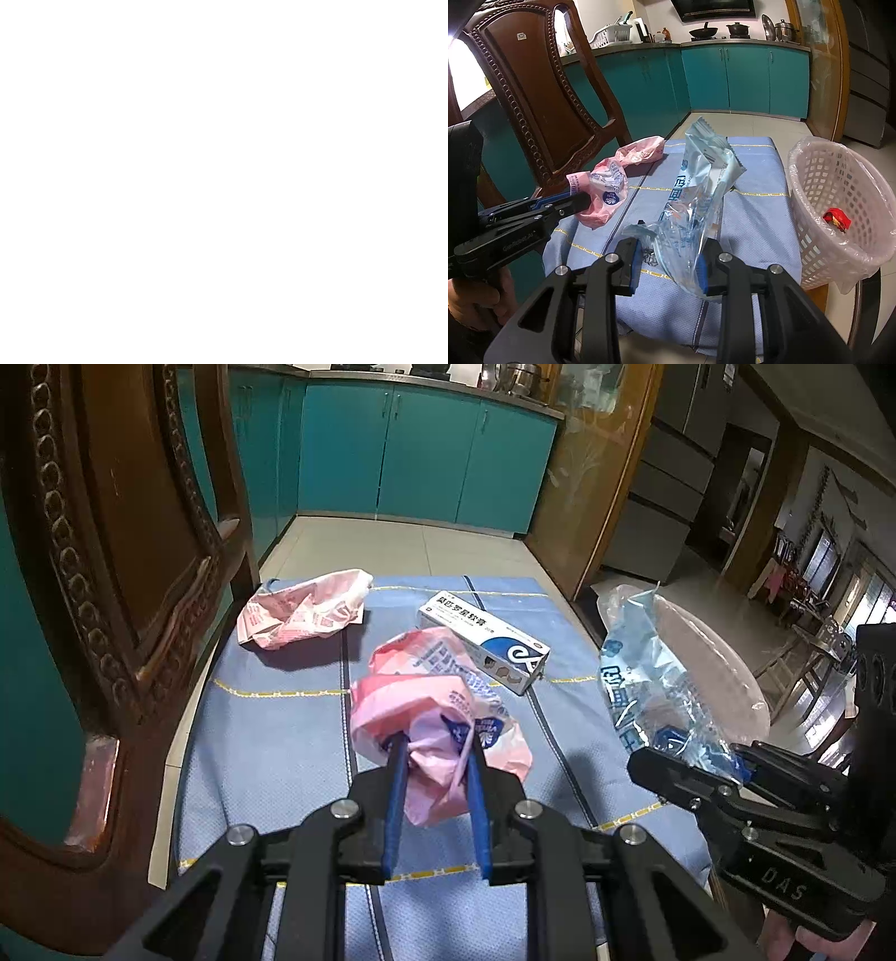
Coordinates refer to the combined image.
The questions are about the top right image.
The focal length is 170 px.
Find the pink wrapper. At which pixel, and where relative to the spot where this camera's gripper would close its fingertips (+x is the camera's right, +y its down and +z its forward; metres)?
[605,196], offset (-0.062, -0.023, 0.025)

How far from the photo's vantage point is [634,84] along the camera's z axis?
86.1 cm

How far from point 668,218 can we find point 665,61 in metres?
1.402

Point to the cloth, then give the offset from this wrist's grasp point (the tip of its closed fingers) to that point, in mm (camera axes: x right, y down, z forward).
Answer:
(756, 224), offset (121, 23, 88)

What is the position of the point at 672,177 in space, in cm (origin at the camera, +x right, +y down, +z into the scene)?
(0.5, -1.0, 33.5)

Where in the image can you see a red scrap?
(838, 218)

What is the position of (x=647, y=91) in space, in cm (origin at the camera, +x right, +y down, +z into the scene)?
(-14.6, -58.0, 99.4)

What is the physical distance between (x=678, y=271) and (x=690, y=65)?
5.822 feet

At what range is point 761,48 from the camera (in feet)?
3.331

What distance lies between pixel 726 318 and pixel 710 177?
7.6 centimetres

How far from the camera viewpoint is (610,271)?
0.067 metres

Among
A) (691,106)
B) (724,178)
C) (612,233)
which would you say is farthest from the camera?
(691,106)

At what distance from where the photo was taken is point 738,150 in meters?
0.355

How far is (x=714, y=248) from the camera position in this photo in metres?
0.087

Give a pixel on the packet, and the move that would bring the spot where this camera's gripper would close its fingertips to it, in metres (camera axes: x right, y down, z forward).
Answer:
(700, 190), offset (0.017, -0.031, -0.027)

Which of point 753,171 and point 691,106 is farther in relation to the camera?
point 691,106

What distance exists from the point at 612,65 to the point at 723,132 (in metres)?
0.996

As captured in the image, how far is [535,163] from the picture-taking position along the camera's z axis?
0.811ft

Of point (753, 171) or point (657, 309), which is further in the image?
point (753, 171)

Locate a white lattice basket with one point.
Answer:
(812, 202)

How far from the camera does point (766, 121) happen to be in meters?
1.390

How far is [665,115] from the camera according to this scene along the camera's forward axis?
126.5 cm
